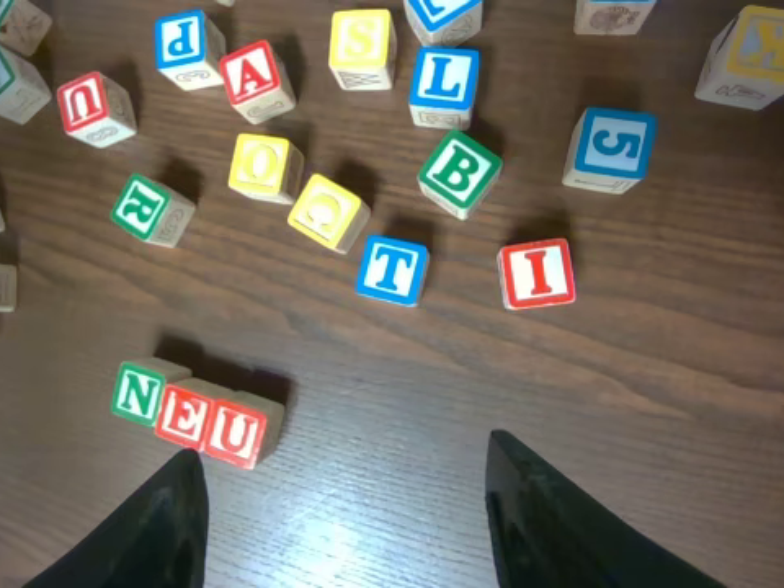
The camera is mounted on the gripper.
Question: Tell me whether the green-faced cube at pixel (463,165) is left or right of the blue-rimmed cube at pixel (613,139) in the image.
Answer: left

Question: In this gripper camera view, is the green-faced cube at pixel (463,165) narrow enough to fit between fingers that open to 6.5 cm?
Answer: yes

